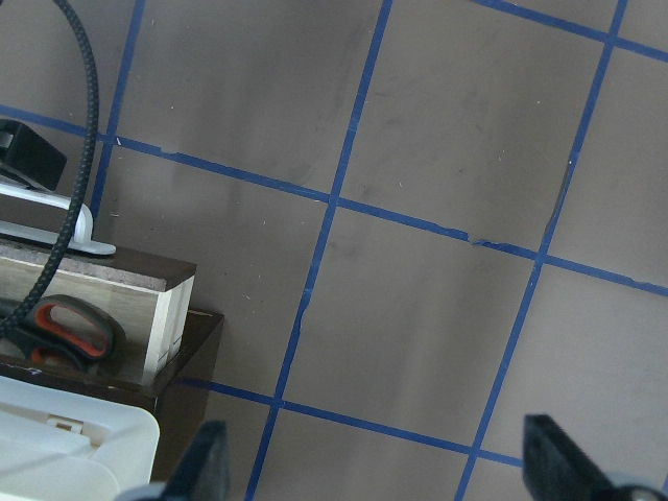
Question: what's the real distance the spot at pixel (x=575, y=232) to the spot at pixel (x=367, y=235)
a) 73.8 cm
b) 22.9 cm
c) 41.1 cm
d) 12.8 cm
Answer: b)

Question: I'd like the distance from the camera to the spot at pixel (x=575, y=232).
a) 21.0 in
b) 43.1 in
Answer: a)

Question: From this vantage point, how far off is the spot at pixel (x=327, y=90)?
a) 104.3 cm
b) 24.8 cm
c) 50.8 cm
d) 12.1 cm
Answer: c)

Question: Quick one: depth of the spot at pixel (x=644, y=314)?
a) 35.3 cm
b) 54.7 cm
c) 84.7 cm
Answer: b)

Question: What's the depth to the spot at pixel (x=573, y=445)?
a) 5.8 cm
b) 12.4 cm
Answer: b)

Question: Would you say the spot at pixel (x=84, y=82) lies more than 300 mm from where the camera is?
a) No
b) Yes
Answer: b)

